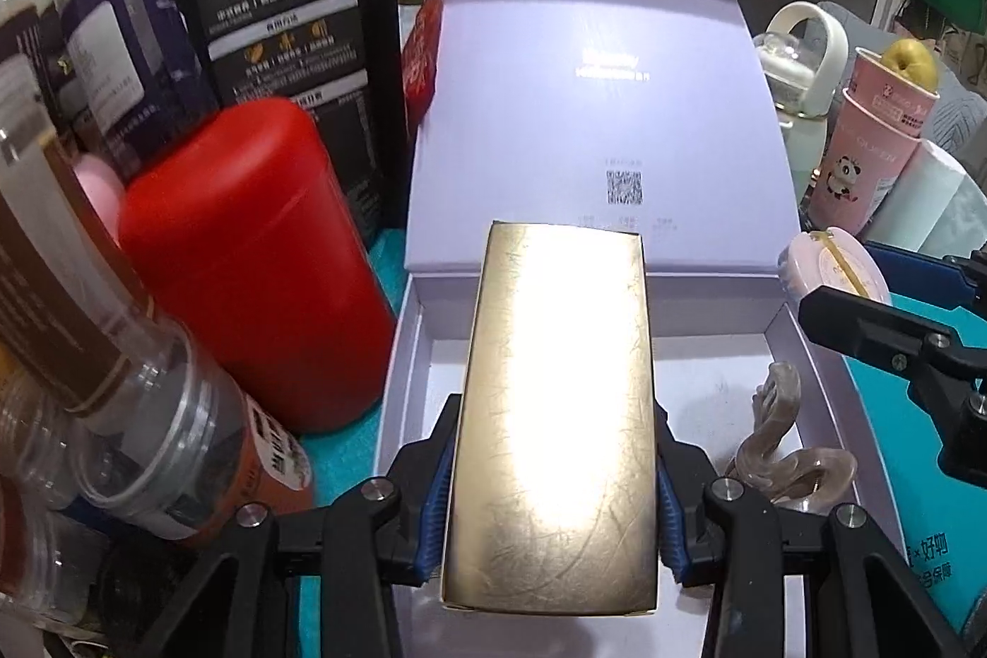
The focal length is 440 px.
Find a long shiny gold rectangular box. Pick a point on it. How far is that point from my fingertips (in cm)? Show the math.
Where the fingertips would meet: at (545, 406), depth: about 13.1 cm
Long shiny gold rectangular box: at (558, 415), depth: about 9.4 cm
Ahead = object depth - fingertip depth = 9.4 - 13.1 = -3.7 cm
Right of the fingertips: about 0.3 cm
Down from the fingertips: about -0.8 cm
Distance = sqrt(ahead^2 + right^2 + down^2) = sqrt((-3.7)^2 + 0.3^2 + (-0.8)^2) = 3.8 cm
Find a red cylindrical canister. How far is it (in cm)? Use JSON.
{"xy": [253, 267], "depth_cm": 13.1}
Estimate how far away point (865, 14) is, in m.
1.202
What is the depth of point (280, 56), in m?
0.176
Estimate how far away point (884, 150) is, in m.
0.266
